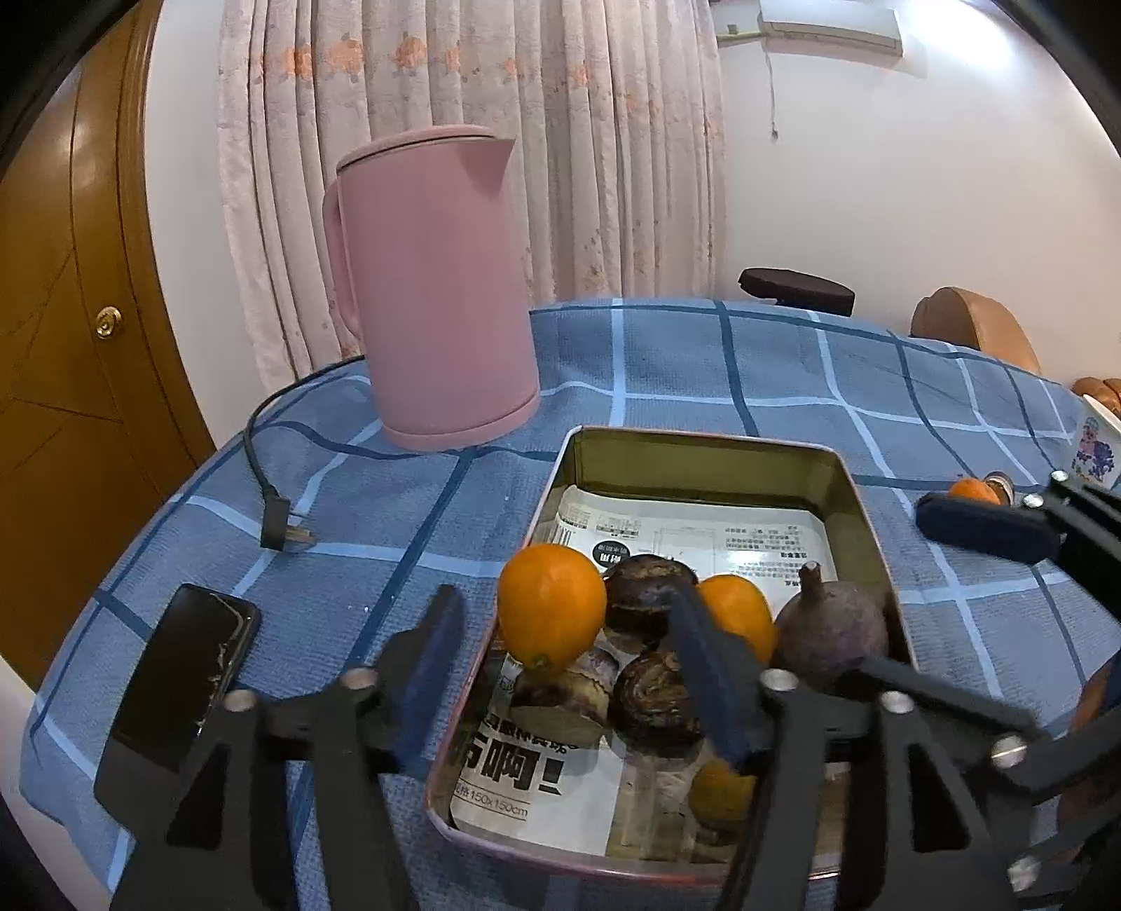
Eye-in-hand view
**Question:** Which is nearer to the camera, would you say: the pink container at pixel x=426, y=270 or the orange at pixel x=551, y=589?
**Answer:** The orange.

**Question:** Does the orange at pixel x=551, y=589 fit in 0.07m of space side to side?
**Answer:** Yes.

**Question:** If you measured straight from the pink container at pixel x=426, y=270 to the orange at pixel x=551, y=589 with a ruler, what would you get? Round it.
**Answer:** 22cm.

